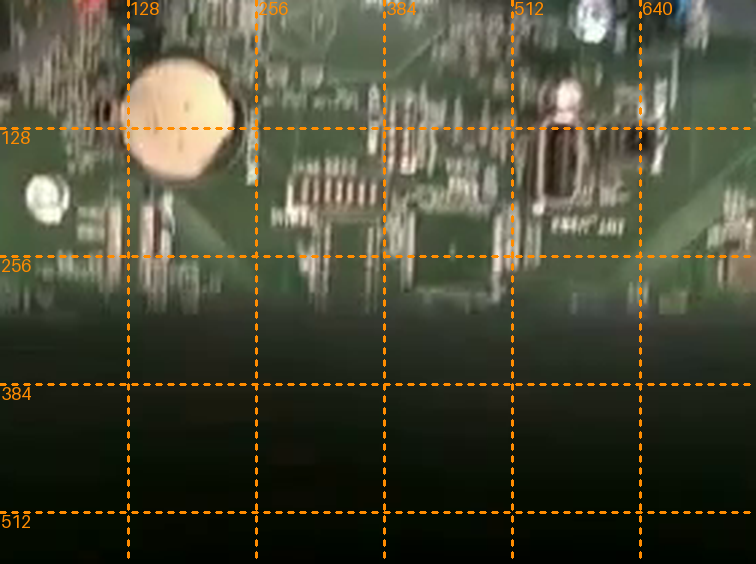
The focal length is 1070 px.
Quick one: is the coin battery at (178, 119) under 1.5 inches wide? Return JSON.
{"estimate": true}
